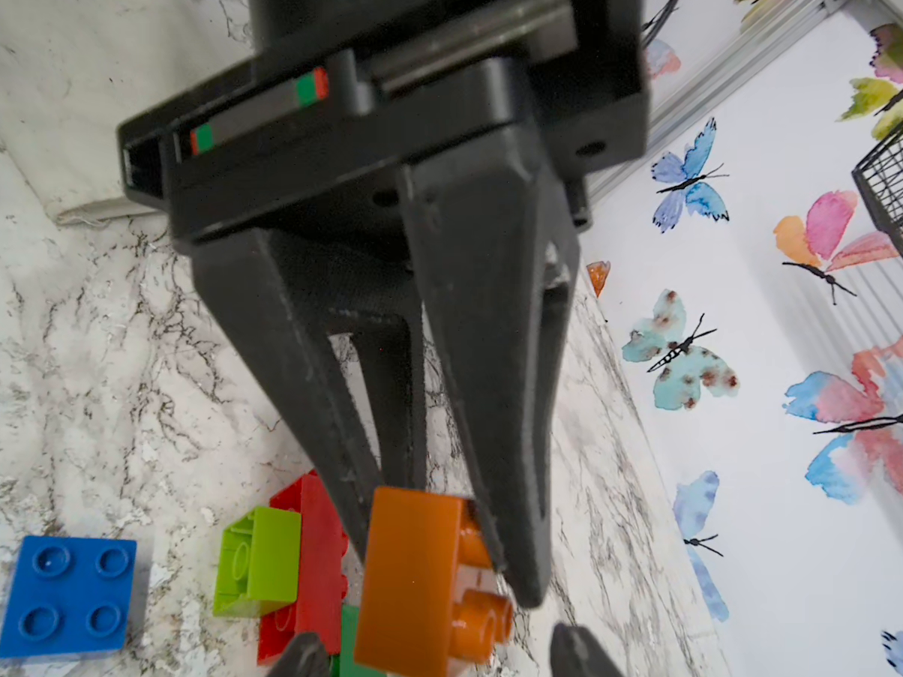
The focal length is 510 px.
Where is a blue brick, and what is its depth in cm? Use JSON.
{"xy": [67, 609], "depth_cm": 15.1}
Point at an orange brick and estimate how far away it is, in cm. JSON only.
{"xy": [437, 618], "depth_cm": 8.7}
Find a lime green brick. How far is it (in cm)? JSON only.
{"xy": [257, 572], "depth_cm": 18.1}
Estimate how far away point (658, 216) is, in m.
0.653
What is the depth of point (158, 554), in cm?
19.1
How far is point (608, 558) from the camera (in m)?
0.405
